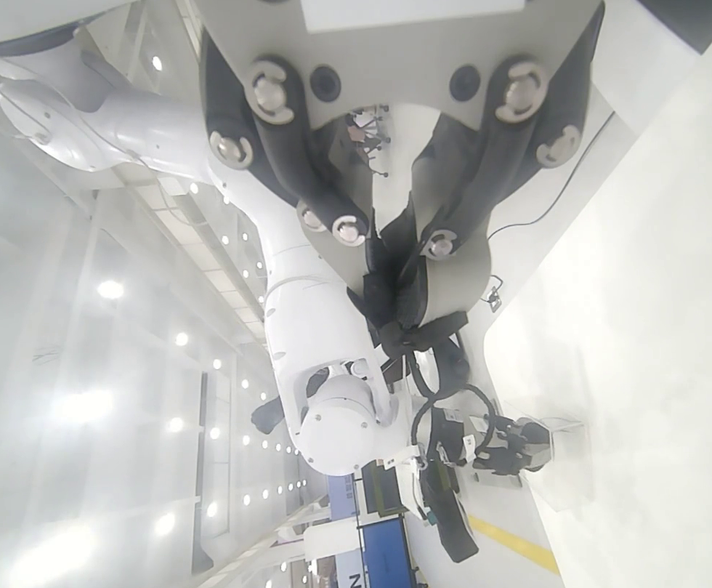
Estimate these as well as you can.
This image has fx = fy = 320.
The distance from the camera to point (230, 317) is 7.05 metres.
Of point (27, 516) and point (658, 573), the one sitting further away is point (27, 516).
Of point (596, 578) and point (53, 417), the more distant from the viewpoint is point (53, 417).
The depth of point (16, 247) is 3.99 metres.
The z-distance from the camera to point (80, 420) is 4.11 metres.
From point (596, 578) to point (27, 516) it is 5.15 metres.
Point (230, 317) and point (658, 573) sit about 7.38 metres from each other.
